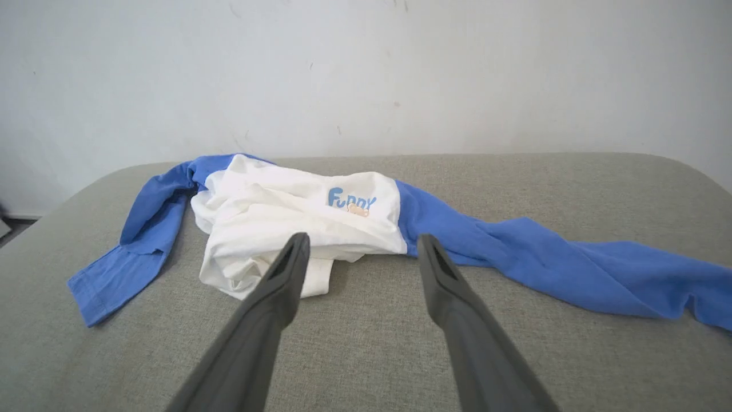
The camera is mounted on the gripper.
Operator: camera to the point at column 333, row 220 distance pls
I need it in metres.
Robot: about 0.26 m
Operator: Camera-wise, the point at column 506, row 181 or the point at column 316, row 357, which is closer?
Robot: the point at column 316, row 357
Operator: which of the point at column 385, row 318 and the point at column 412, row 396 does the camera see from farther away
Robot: the point at column 385, row 318
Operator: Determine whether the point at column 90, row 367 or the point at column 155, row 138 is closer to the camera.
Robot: the point at column 90, row 367
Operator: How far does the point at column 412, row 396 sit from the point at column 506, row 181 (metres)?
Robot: about 0.27 m
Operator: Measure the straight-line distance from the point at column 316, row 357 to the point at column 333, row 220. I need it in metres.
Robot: about 0.11 m
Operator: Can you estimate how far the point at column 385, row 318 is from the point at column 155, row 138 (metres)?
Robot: about 0.78 m
